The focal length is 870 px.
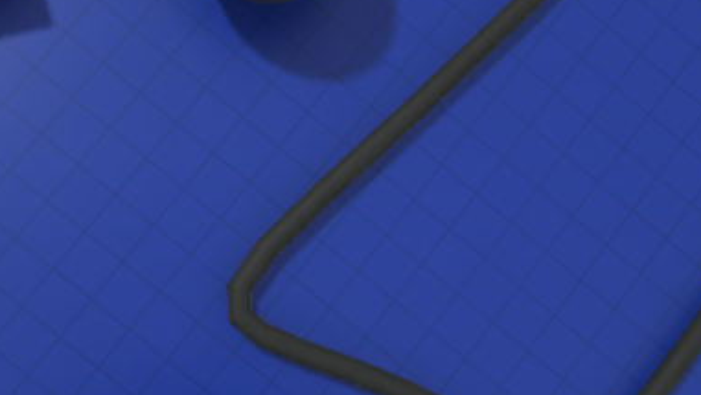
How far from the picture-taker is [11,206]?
7.68 inches

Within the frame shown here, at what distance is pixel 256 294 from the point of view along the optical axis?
0.672 ft

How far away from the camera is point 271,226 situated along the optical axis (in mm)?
205

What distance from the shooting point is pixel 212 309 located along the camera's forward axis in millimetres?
202

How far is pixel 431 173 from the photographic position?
218mm

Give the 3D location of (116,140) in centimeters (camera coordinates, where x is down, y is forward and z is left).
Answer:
(-1.4, 20.2, 5.5)

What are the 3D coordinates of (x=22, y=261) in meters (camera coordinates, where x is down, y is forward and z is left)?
(0.015, 0.194, 0.075)

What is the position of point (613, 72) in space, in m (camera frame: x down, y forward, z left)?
(-0.032, 0.232, -0.066)

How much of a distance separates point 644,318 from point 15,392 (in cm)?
15.4

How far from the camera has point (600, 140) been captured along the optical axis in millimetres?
229

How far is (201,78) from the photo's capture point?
20.9 cm

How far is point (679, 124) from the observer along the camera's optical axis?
23.4cm

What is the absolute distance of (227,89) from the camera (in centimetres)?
21.0
